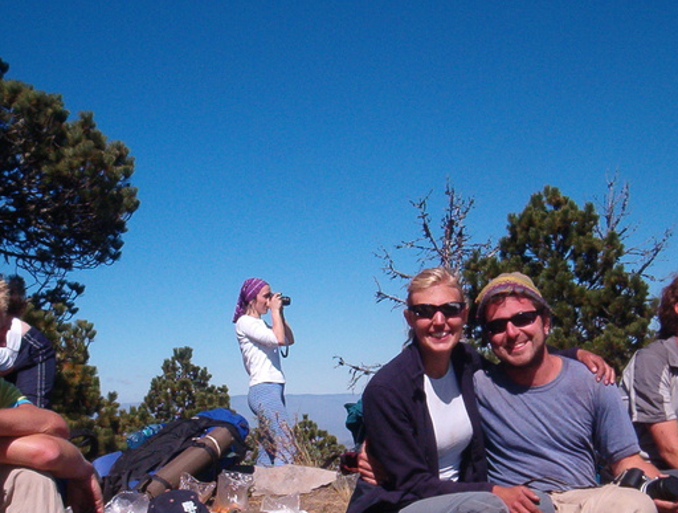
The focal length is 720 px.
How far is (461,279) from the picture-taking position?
6017 mm

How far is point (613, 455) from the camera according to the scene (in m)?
2.64

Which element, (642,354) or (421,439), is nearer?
(421,439)

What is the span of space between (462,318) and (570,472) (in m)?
0.69

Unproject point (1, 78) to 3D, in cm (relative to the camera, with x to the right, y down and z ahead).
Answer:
(-333, -174, 725)

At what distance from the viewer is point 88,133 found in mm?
7806

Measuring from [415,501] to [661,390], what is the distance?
4.46ft

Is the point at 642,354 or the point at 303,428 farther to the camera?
the point at 303,428

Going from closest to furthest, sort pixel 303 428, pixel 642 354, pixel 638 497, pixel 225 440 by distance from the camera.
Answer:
pixel 638 497, pixel 642 354, pixel 225 440, pixel 303 428

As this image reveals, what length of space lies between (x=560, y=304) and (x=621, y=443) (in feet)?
10.6

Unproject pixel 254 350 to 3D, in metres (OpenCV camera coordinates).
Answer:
(-0.71, 0.80, 6.02)

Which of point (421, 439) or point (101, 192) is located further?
point (101, 192)

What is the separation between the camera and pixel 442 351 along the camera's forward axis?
2.75 m

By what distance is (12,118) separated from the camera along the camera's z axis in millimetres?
7067

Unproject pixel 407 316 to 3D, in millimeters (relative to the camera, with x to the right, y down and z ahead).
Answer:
(266, 235, 2795)

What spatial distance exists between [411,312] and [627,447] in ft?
3.10

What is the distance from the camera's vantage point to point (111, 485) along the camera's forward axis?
4.40 metres

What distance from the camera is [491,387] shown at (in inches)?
110

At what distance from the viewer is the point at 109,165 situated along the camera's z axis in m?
7.74

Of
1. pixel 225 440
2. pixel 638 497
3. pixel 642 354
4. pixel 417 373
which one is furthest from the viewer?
pixel 225 440

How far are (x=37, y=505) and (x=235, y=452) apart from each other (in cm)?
319

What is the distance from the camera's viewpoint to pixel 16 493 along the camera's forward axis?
6.93ft

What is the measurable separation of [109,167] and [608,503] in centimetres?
661
